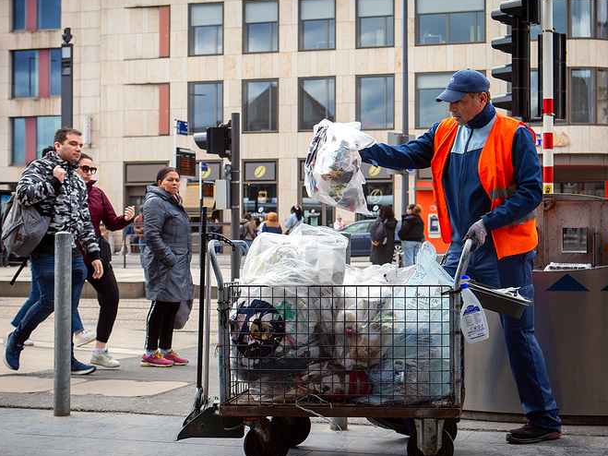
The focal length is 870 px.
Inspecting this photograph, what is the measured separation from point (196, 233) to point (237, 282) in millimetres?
30361

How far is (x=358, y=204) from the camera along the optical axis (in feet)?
14.2

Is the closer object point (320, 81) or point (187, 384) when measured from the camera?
point (187, 384)

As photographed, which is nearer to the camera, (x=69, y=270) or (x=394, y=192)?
(x=69, y=270)

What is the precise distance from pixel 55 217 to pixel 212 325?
417cm

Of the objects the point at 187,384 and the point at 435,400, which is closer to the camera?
the point at 435,400

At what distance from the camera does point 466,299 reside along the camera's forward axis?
3857 millimetres

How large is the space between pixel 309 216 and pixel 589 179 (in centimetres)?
1109

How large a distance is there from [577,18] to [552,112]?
26.8m

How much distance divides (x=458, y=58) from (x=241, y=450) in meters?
31.2

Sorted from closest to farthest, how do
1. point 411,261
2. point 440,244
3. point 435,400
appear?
1. point 435,400
2. point 411,261
3. point 440,244

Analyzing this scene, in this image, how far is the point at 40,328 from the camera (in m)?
10.4

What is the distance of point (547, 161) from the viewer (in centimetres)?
796

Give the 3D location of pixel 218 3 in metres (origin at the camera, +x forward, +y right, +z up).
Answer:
(36.63, -3.61, 9.45)

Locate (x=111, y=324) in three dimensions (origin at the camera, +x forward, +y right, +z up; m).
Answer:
(7.25, -1.61, -0.80)

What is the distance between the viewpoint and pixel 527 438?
14.8ft

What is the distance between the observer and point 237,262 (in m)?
10.6

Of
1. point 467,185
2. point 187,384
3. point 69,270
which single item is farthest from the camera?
point 187,384

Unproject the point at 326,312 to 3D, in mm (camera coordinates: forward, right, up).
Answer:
(3897, 100, -380)

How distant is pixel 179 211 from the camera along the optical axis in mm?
7637

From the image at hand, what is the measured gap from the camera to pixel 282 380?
152 inches

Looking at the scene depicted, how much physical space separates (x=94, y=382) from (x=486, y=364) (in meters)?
3.11

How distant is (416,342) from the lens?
151 inches
